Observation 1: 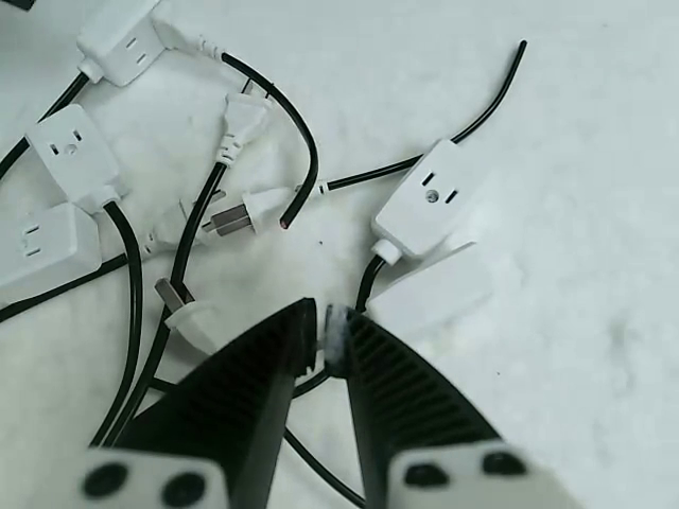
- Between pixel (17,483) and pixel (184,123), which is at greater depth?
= pixel (184,123)
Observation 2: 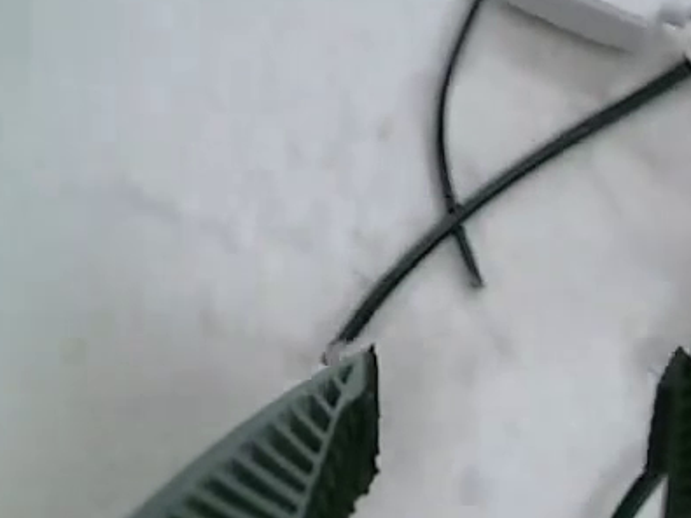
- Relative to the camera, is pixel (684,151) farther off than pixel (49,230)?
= No
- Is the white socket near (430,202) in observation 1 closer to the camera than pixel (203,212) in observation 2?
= Yes
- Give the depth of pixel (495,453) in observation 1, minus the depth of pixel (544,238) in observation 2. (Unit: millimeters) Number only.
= -132
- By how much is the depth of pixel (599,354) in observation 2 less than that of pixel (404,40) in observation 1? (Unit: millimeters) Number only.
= 53
